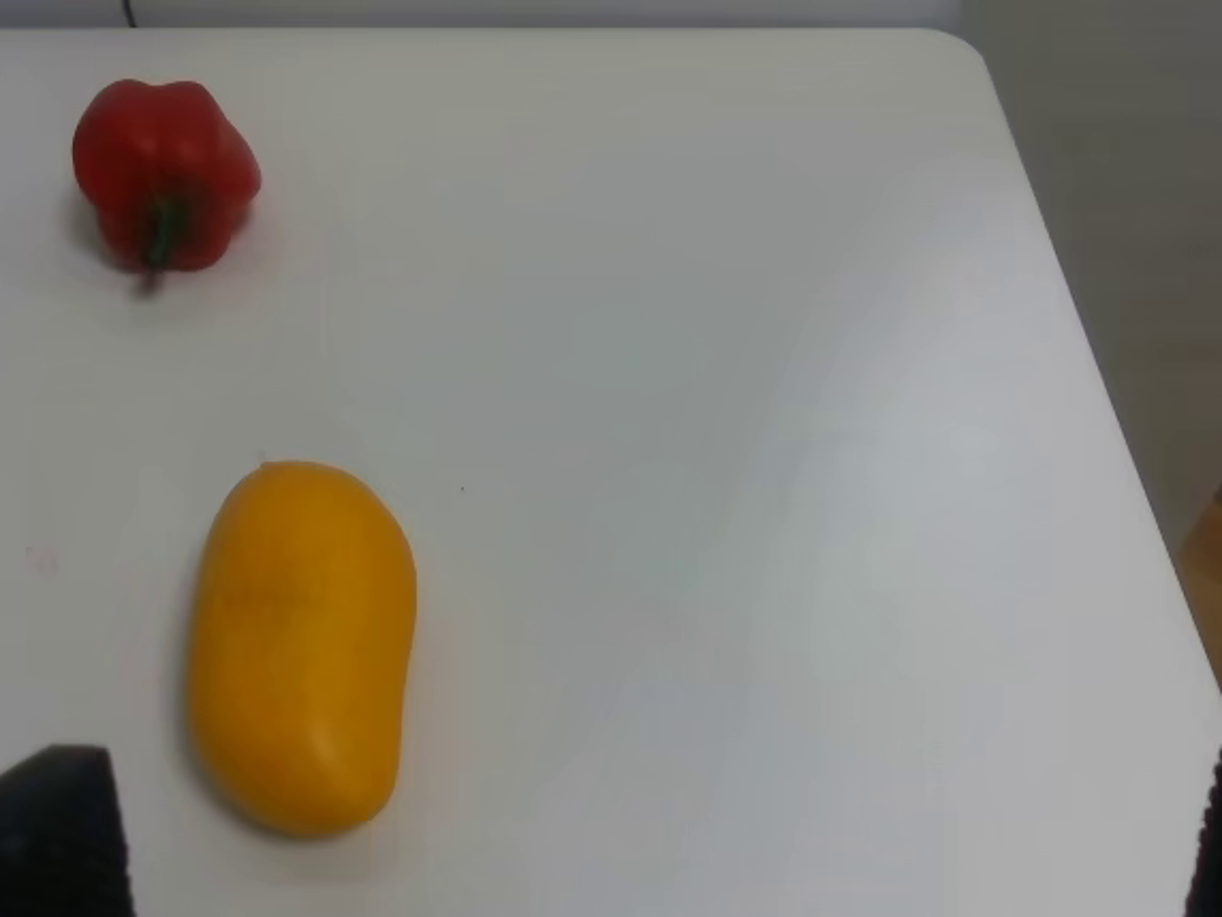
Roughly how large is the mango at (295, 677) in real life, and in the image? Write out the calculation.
Physical size ≈ 11.4 cm
Endpoints: (277, 830), (321, 465)
Apparent size = √((321 − 277)² + (830 − 465)²) = 368 px
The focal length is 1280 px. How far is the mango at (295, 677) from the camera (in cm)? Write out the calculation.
Distance from the camera = focal length × physical size / apparent size = 1280 × 11.4 / 368 = 39.7 cm
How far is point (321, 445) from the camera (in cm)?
47.6
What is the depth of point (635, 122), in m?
0.605
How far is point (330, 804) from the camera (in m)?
0.355
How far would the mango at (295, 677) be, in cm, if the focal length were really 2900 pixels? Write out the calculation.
Distance from the camera = focal length × physical size / apparent size = 2900 × 11.4 / 368 = 89.8 cm
